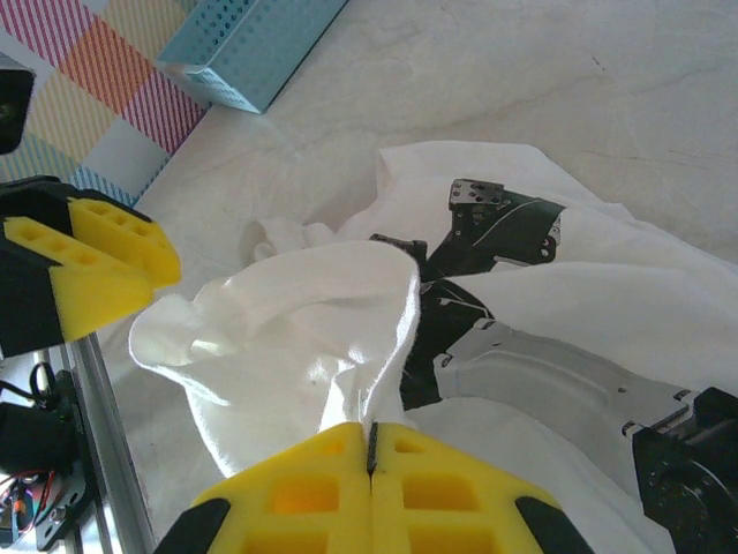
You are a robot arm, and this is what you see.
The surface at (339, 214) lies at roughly 371 millimetres from the camera.
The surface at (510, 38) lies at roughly 349 millimetres from the camera.
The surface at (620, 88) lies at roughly 272 millimetres from the camera.
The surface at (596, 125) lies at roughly 269 millimetres from the camera.
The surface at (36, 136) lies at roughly 592 millimetres from the camera.
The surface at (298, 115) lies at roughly 487 millimetres from the camera.
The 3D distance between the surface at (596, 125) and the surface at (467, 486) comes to 266 millimetres.
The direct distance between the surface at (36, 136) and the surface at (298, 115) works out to 377 millimetres.
